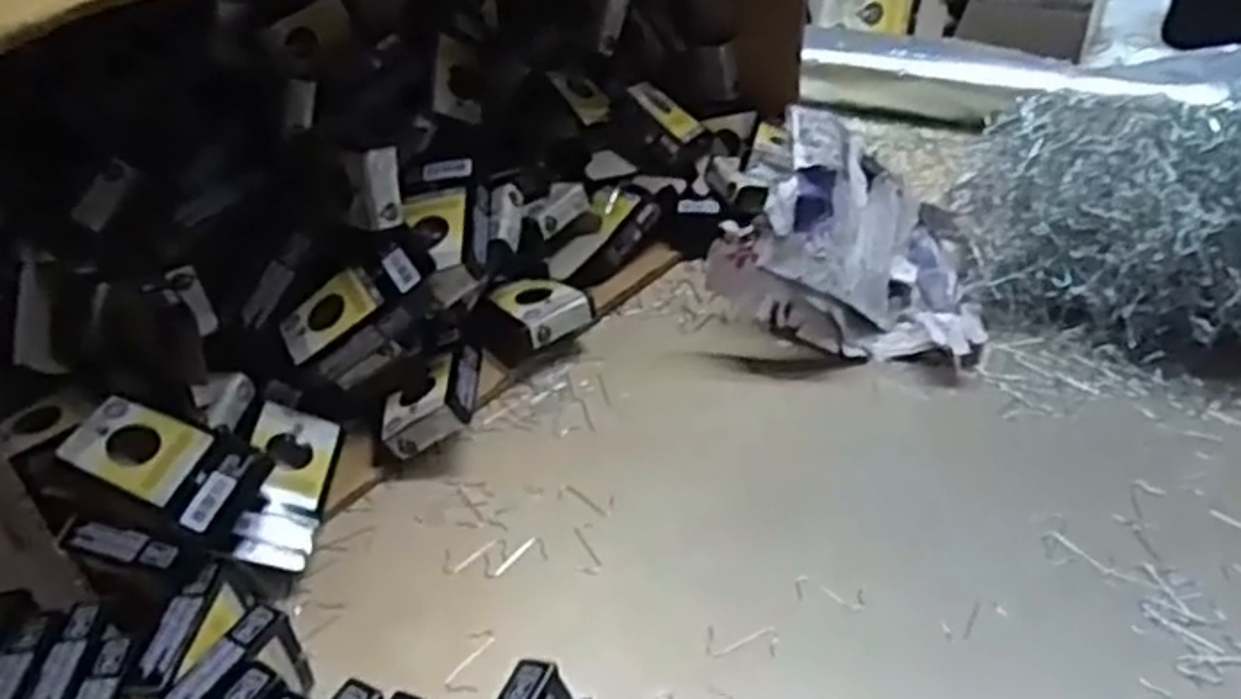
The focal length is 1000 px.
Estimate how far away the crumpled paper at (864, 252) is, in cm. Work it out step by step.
Edge pixels: (762, 206), (987, 336)
Physical span ≈ 16.7 cm
Span in the image = √((987 - 762)² + (336 - 206)²) = 260 px
Depth = focal length · physical span / span in the image = 1000 · 16.7 / 260 = 64.2 cm
